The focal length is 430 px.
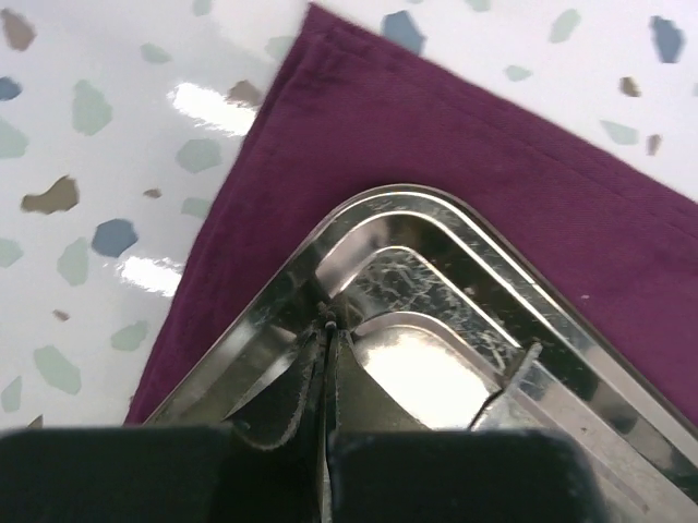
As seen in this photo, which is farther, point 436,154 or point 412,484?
point 436,154

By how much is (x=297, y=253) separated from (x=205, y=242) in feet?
0.102

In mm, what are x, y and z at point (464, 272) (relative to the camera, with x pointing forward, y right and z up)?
(149, 38, -3)

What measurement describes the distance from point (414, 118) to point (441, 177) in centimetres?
2.1

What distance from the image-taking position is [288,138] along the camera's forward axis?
132 millimetres

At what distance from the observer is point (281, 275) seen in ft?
0.468

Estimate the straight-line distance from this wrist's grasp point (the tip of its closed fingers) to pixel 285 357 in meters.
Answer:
0.020

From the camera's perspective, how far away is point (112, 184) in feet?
0.449

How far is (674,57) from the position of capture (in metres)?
0.139

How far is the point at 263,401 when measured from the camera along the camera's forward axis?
0.281 ft

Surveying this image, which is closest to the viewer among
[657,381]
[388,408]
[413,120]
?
[388,408]

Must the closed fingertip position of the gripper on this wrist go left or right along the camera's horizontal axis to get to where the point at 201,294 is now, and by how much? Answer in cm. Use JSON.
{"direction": "left", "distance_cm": 4.4}

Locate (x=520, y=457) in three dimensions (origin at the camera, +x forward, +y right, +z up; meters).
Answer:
(0.032, 0.013, -0.015)

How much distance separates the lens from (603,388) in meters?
0.163

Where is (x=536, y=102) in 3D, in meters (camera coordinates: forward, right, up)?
(0.140, 0.060, 0.054)

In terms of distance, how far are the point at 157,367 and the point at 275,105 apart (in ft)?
0.326

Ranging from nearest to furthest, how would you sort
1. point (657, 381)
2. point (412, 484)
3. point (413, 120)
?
point (412, 484) < point (413, 120) < point (657, 381)

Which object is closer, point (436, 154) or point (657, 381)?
point (436, 154)

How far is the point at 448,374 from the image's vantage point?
159mm

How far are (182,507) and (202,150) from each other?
0.125 meters

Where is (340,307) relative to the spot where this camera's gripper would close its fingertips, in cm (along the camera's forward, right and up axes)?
(0.2, 0.3, 0.9)

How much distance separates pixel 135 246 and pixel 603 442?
0.636ft

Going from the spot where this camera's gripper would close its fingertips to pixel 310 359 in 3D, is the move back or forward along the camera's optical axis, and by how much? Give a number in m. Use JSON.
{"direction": "back", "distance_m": 0.036}

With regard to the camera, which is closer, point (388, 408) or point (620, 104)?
point (388, 408)

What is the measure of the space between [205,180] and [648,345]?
174 mm

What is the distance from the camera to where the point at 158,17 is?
12.6 centimetres

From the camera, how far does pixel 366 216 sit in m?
0.140
